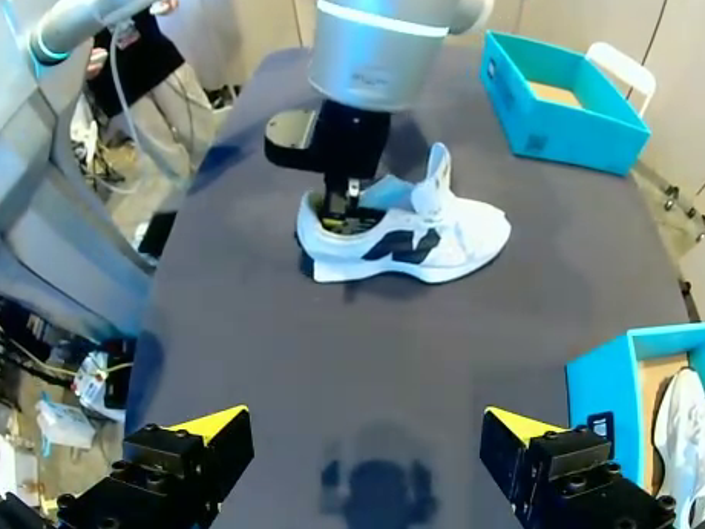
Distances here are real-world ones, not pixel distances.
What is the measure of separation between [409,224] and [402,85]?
7.42 inches

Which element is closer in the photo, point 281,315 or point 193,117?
point 281,315

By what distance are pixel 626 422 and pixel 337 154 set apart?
1.278 feet

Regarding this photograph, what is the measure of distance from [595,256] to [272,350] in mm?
531

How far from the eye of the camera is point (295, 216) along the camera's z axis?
515 millimetres

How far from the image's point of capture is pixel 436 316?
41.0cm

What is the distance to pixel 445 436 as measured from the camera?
1.092 feet

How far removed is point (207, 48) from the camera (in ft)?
5.901

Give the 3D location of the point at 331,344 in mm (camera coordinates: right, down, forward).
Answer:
(-27, 102, 405)

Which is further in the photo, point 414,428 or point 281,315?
point 281,315

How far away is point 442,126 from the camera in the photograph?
23.92 inches

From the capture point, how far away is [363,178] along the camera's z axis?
30.8 centimetres

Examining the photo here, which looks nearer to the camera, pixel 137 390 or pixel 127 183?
pixel 137 390

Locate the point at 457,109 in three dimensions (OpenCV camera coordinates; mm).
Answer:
(229, -353, 639)

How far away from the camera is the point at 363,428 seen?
0.348m

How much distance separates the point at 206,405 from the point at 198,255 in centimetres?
24.6

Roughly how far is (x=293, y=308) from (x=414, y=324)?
0.165 meters

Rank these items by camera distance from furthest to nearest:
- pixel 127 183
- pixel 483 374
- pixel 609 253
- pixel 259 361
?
pixel 127 183, pixel 609 253, pixel 259 361, pixel 483 374

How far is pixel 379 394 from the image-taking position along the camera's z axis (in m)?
0.367

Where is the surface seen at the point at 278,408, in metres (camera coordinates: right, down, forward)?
(-0.095, 0.178, 0.368)

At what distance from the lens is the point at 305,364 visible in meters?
0.394

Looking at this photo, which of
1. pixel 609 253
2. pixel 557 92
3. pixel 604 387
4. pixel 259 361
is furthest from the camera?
pixel 557 92

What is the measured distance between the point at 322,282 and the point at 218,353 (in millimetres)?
179
